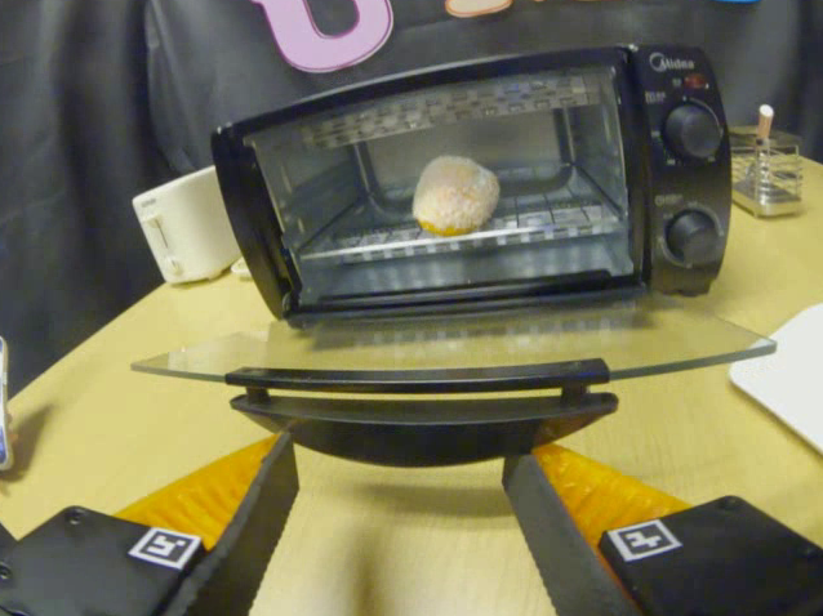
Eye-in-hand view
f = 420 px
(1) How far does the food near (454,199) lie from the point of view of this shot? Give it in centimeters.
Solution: Roughly 28.0 centimeters from the viewpoint.
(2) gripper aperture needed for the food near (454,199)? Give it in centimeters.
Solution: It measures about 5.8 centimeters.
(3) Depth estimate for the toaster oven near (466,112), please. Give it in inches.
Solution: 10.5 inches or so.
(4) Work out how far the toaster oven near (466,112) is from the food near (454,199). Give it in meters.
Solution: approx 0.070 meters
